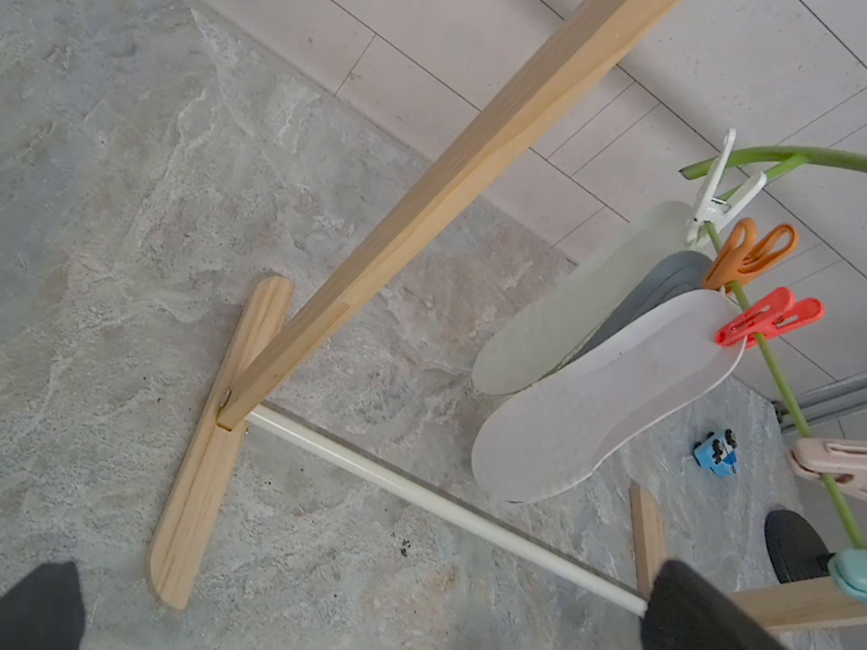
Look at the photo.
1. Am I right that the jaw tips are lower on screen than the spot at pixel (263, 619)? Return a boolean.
false
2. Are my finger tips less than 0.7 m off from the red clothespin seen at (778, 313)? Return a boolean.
true
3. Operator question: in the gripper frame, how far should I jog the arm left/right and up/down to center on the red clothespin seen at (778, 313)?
right by 0.206 m and down by 0.072 m
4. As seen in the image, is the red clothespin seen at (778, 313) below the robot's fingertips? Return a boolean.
false
